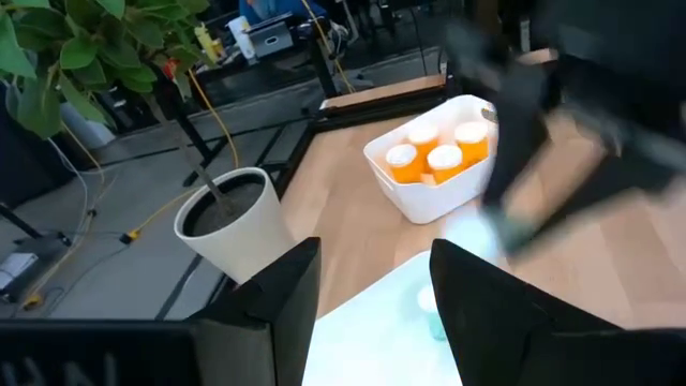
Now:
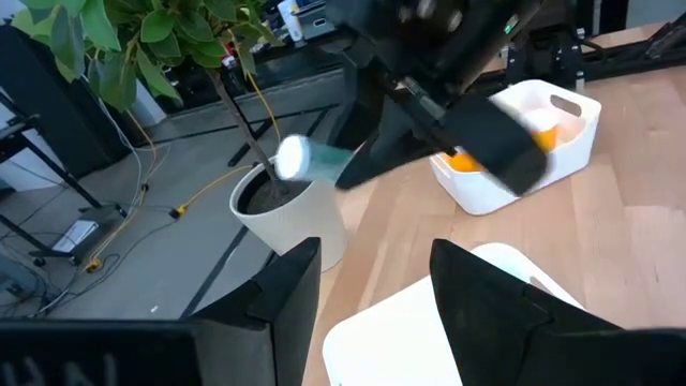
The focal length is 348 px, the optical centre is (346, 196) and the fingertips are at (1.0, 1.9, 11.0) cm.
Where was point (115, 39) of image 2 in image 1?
[31, 65]
